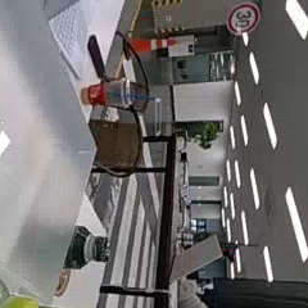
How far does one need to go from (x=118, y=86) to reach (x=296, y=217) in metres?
4.632

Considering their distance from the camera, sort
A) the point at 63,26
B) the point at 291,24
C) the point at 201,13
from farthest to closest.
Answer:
the point at 201,13, the point at 291,24, the point at 63,26

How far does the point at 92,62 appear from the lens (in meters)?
1.031

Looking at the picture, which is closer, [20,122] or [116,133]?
[20,122]

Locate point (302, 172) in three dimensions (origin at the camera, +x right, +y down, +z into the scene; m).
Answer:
(2.306, 0.292, 4.590)

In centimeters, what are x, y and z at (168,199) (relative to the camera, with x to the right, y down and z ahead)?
(7.3, 24.0, 147.9)

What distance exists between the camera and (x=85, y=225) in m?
0.672

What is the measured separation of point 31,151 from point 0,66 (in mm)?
139

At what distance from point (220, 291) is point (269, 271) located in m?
4.928

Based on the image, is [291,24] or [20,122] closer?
[20,122]

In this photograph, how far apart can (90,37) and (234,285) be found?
1.668m

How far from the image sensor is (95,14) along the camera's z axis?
1.057 m

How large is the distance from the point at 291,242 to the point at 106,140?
4579mm

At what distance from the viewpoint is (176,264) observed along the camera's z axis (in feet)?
4.266

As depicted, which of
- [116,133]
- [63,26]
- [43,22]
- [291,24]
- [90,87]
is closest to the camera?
[43,22]

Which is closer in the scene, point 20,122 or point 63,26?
point 20,122

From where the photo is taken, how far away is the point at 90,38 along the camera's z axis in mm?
999

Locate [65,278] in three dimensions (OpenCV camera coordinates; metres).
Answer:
(-0.165, 0.231, 0.497)

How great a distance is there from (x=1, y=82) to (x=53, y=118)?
119mm

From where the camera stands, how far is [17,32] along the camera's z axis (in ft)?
1.210

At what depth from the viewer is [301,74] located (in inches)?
181.39

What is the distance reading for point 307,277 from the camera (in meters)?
4.356

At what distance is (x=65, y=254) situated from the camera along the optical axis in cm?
37.3
